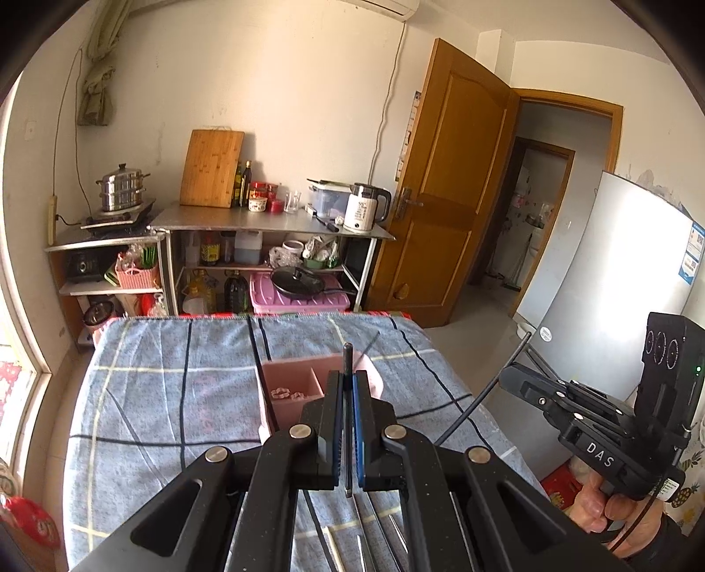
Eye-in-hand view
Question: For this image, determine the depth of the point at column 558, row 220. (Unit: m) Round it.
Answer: Roughly 2.0 meters

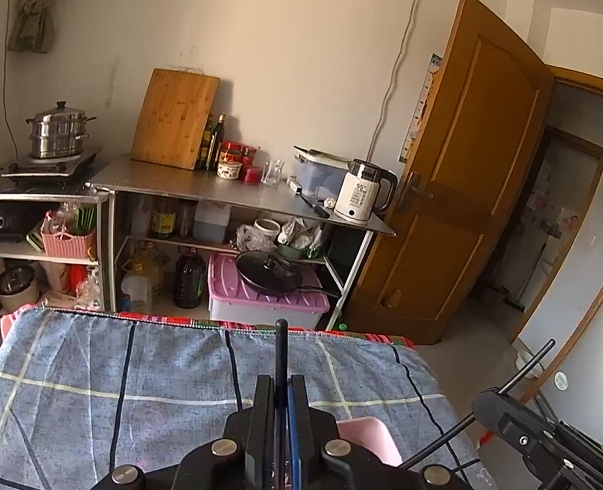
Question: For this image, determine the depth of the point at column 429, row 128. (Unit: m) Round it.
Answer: Roughly 1.3 meters

